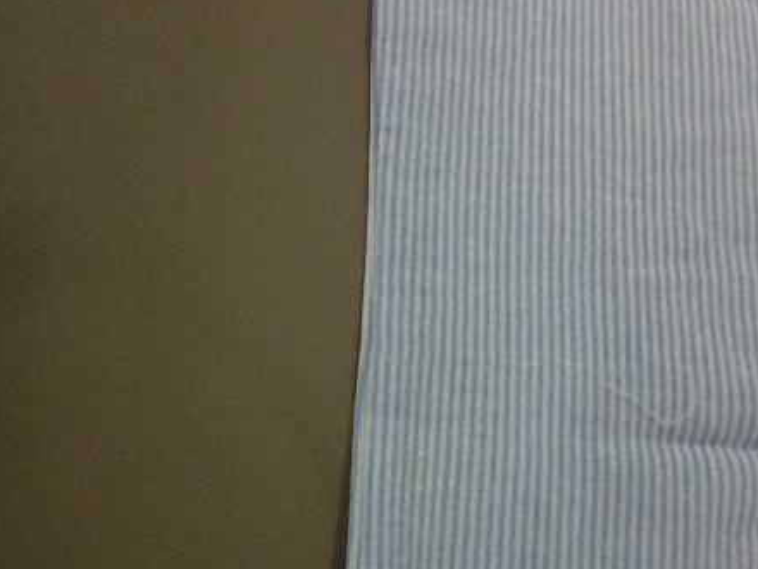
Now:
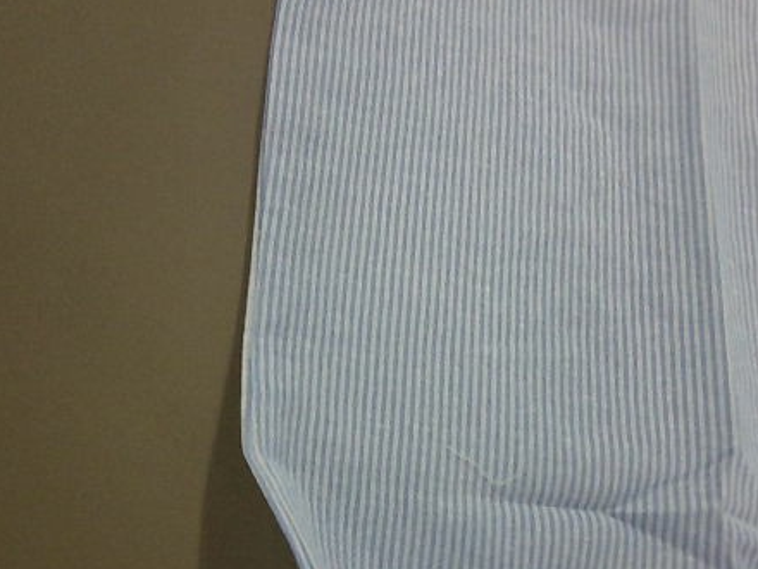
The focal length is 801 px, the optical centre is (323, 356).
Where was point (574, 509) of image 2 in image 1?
[754, 449]
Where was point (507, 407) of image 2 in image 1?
[671, 337]
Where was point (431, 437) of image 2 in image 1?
[586, 374]
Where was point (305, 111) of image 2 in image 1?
[420, 12]
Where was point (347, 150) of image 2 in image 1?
[469, 54]
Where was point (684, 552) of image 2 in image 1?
out of view
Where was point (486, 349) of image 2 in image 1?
[642, 271]
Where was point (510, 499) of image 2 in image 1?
[681, 440]
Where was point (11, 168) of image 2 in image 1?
[100, 95]
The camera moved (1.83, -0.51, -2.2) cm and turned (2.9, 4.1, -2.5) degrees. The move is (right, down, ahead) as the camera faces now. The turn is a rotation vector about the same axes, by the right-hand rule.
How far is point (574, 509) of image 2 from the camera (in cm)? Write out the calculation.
Same point in image 1: (754, 449)
Lens distortion: small
Corrected for the turn = (754, 449) rotated by (-2.9, -4.1, 2.5) degrees = (680, 503)
Disparity in x = 680 − 574 = 106 px
Pixels from centre = 680 − 323 = 357 px
Depth = (focal length × move right − pixels from centre × move ahead) / disparity = (801 × 1.83 − 357 × (-2.2)) / 106 = (1465.83 − (-785.4)) / 106 = 2251.23 / 106 = 21.2 cm
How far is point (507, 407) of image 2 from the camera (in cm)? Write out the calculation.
Same point in image 1: (671, 337)
Lens distortion: small
Corrected for the turn = (671, 337) rotated by (-2.9, -4.1, 2.5) degrees = (605, 391)
Disparity in x = 605 − 507 = 98 px
Pixels from centre = 605 − 323 = 282 px
Depth = (focal length × move right − pixels from centre × move ahead) / disparity = (801 × 1.83 − 282 × (-2.2)) / 98 = (1465.83 − (-620.4)) / 98 = 2086.23 / 98 = 21.3 cm
